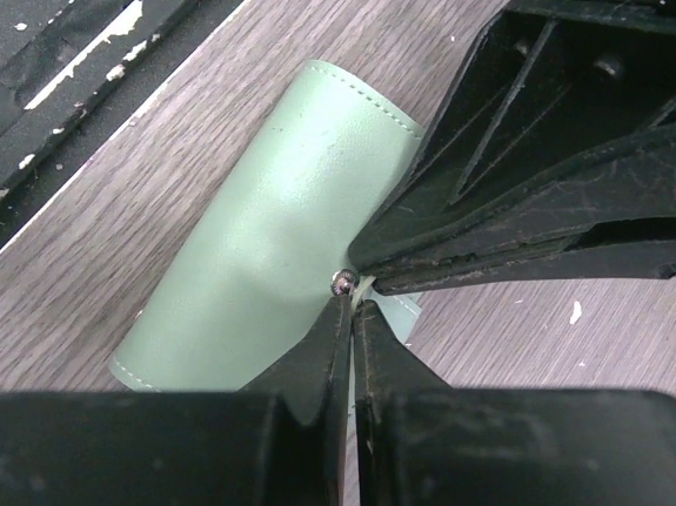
What's the z-distance of the spot at (560, 217) from the camera?
a. 31.1 centimetres b. 17.5 centimetres c. 9.9 centimetres
c
What's the z-distance of the spot at (577, 281) from the camera?
a. 36.0 centimetres b. 88.2 centimetres c. 56.3 centimetres d. 23.0 centimetres
d
What's the z-distance of the spot at (178, 384) from the camera?
a. 8.7 centimetres b. 3.6 centimetres c. 13.6 centimetres d. 5.6 centimetres
c
What's the z-distance of the spot at (560, 150) from the camera?
a. 10.6 centimetres b. 16.2 centimetres
a
